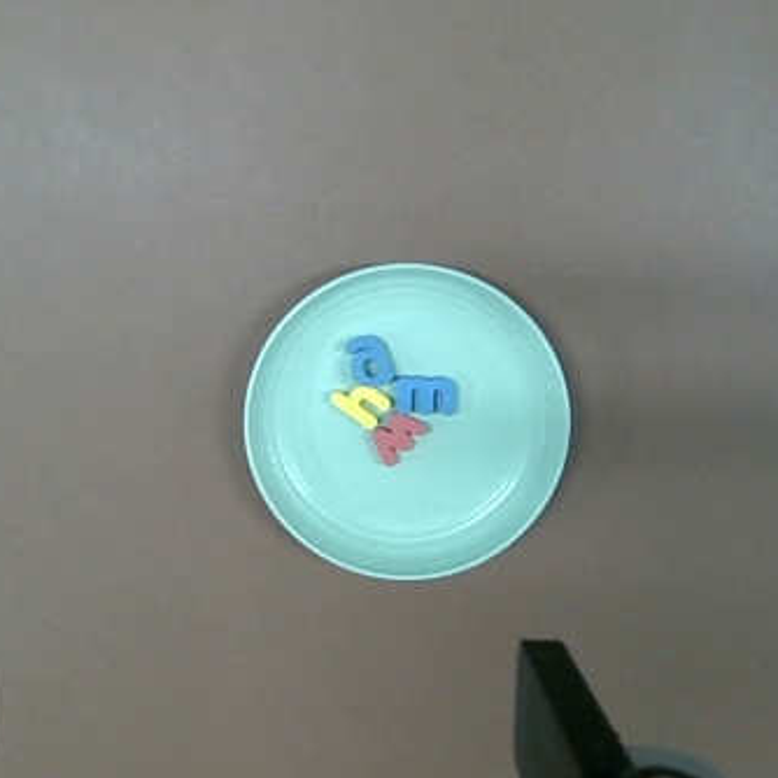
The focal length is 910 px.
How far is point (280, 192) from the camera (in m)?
0.569
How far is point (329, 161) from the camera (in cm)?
56.5
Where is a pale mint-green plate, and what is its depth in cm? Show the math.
Pixel: (434, 513)
Endpoints: (245, 421), (569, 421)
Span in the image = 569 - 245 = 324 px
Actual span ≈ 20.0 cm
Depth = focal length * actual span / span in the image = 910 * 20.0 / 324 = 56.2 cm
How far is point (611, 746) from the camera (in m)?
0.116
